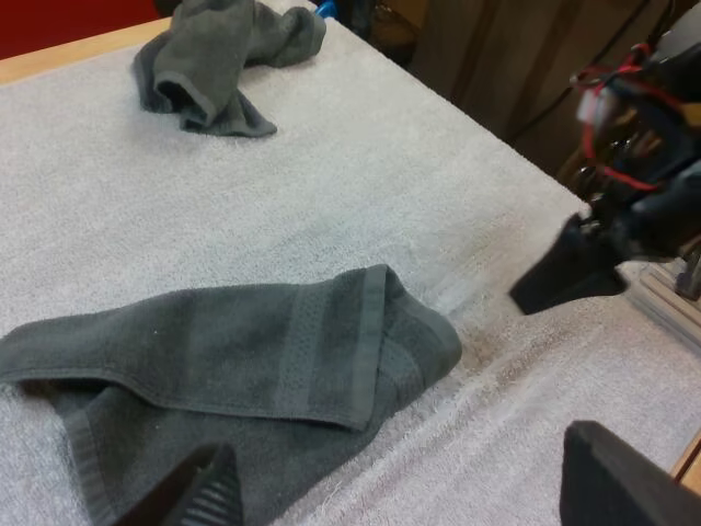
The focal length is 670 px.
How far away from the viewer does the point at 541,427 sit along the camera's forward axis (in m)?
0.465

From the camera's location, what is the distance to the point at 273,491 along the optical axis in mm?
398

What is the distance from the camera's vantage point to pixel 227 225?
508 mm

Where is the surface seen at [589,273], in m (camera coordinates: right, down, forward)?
(0.129, -0.001, 0.385)

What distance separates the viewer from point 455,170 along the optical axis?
602mm

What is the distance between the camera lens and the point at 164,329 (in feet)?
1.437

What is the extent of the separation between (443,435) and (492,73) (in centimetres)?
108.4

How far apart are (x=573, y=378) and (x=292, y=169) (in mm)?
277

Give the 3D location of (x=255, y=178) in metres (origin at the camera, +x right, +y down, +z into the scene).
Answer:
(-0.089, -0.079, 0.543)

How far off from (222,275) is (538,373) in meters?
0.241

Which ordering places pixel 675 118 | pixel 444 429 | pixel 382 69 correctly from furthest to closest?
1. pixel 382 69
2. pixel 444 429
3. pixel 675 118

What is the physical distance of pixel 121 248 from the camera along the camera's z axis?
18.71 inches

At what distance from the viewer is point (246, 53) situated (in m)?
0.596

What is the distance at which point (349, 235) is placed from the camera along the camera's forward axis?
0.529 m

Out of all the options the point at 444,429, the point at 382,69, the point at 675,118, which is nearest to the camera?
the point at 675,118

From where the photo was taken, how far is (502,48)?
132.1 cm

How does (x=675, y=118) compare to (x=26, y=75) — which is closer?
(x=675, y=118)

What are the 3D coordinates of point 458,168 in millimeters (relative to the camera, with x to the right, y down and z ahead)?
(85, -97, 605)

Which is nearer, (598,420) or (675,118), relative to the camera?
(675,118)

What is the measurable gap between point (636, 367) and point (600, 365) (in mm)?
30

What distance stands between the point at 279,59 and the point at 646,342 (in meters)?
0.409

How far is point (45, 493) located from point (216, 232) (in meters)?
0.211
